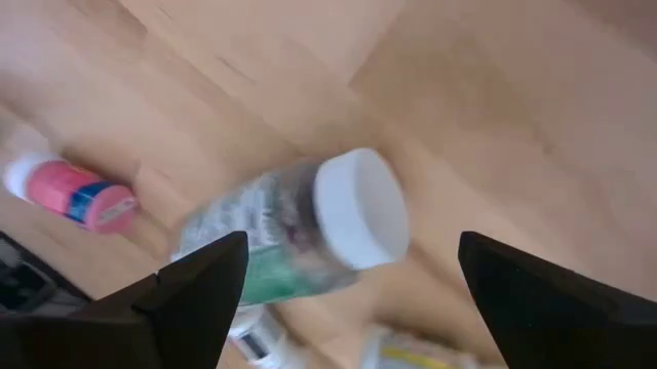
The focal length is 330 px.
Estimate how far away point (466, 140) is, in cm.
14.8
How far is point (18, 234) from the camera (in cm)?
35.7
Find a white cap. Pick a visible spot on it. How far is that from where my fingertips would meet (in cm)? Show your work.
Where the fingertips would meet: pixel (358, 242), depth ≈ 10.9 cm
White cap: pixel (359, 198), depth ≈ 12.3 cm
Forward = object depth − fingertip depth = 12.3 − 10.9 = 1.4 cm
Right of the fingertips ≈ 0.2 cm
Down from the fingertips ≈ -1.4 cm
Distance = √(forward² + right² + down²) = √(1.4² + 0.2² + (-1.4)²) = 2.0 cm
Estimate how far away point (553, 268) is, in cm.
7.8
